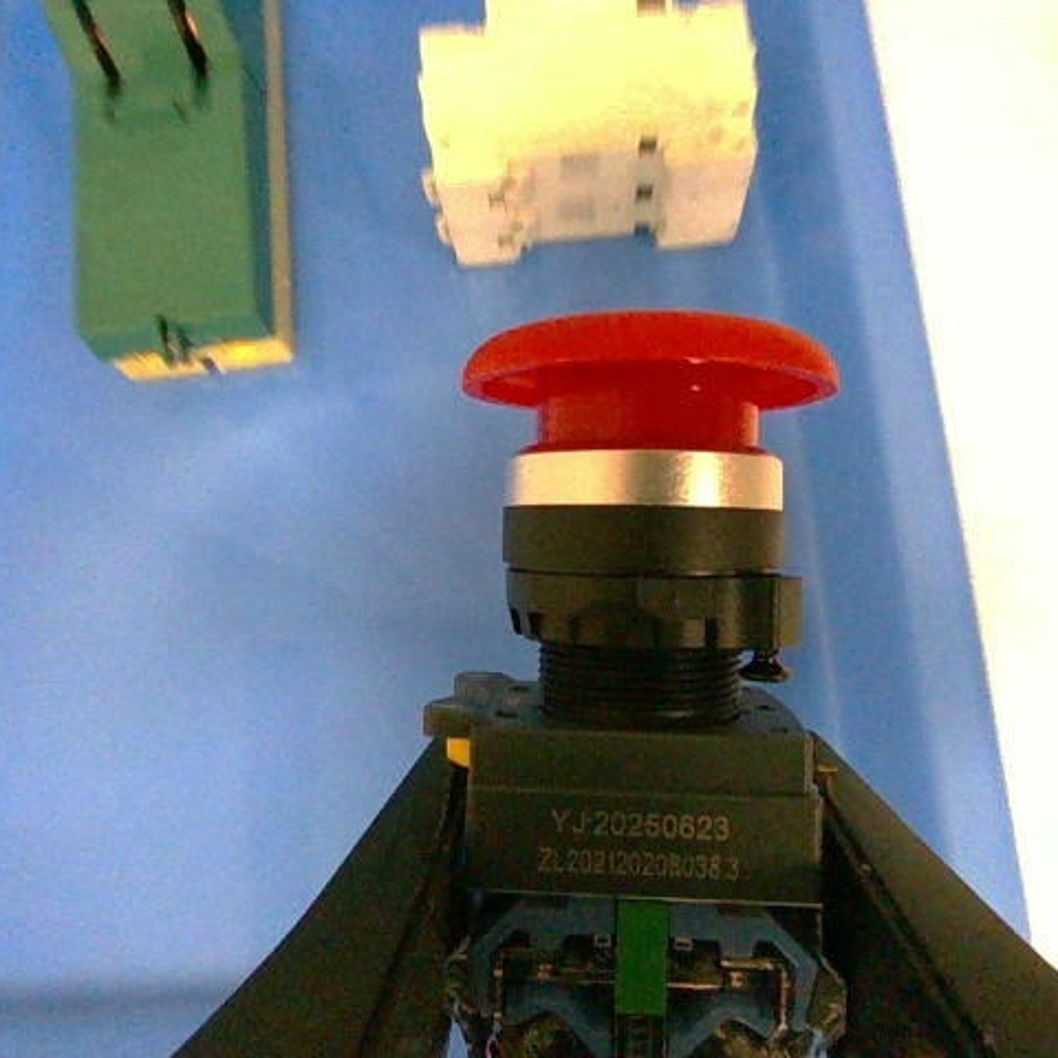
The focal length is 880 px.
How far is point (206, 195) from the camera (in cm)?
20.5
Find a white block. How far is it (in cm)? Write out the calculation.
Pixel: (585, 133)
Edges: (426, 133), (754, 133)
Apparent size = 754 - 426 = 328 px
True size ≈ 7.4 cm
Distance from the camera = focal length · true size / apparent size = 880 · 7.4 / 328 = 19.9 cm
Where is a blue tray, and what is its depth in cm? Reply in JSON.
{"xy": [51, 662], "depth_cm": 21.1}
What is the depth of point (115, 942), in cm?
19.4
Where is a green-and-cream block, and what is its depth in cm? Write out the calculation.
Pixel: (175, 199)
Edges: (73, 191), (287, 181)
Apparent size = √((287 - 73)² + (191 - 181)²) = 214 px
True size ≈ 5.0 cm
Distance from the camera = focal length · true size / apparent size = 880 · 5.0 / 214 = 20.6 cm
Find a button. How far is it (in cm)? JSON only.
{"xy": [644, 578], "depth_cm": 7.8}
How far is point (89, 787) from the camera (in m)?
0.20
